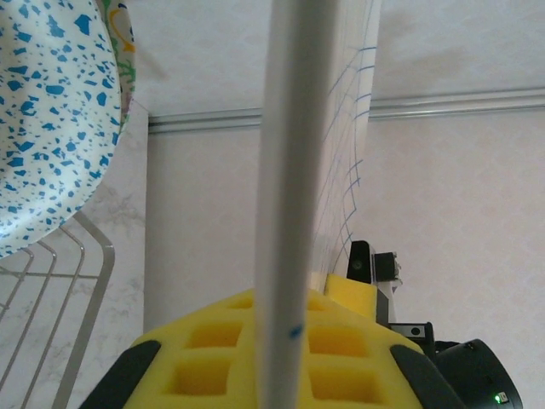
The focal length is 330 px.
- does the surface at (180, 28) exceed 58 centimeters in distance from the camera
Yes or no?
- No
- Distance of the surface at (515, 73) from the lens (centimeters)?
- 56.4 centimeters
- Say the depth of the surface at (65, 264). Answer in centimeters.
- 44.4 centimeters
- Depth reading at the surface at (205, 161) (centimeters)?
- 71.9 centimeters
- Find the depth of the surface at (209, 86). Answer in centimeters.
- 58.7 centimeters
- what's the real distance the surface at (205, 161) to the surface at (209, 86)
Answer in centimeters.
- 17.9 centimeters
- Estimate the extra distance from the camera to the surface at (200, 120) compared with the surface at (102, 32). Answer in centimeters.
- 56.5 centimeters
